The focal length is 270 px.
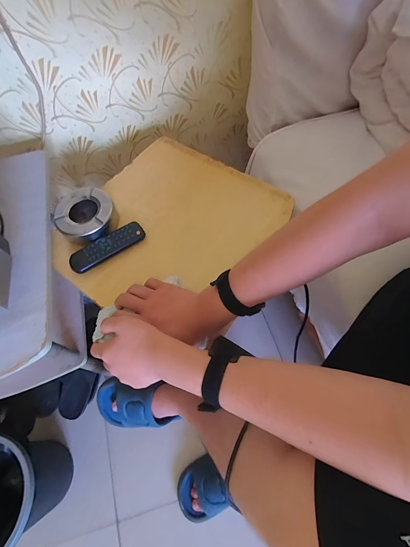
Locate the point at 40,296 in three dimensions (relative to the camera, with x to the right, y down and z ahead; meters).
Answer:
(-0.262, 0.036, 0.435)

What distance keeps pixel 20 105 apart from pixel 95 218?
1.183ft

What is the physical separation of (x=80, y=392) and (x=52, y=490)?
0.810 ft

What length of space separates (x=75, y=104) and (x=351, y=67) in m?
0.627

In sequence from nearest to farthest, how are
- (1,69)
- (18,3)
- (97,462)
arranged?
(18,3), (1,69), (97,462)

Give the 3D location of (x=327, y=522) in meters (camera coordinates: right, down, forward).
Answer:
(0.117, 0.238, 0.260)

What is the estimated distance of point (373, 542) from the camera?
0.804 ft

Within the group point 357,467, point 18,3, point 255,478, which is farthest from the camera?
point 18,3

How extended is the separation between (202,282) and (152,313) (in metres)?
0.169

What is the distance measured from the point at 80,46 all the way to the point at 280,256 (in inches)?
23.75

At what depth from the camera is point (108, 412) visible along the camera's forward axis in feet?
2.102

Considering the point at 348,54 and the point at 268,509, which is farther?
the point at 348,54

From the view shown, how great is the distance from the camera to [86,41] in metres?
0.544

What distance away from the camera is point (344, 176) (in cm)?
61.7

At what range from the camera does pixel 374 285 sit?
539mm

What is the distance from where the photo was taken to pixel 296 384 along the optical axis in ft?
0.862

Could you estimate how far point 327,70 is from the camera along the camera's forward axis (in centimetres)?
59.2

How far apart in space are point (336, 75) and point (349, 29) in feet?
0.251

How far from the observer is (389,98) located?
58.5 cm

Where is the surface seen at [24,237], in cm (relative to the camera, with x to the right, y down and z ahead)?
(-32.7, -6.5, 49.5)

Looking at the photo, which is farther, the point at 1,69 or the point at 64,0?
the point at 1,69

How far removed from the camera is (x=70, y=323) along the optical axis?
2.178 ft

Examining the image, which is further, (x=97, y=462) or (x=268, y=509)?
(x=97, y=462)
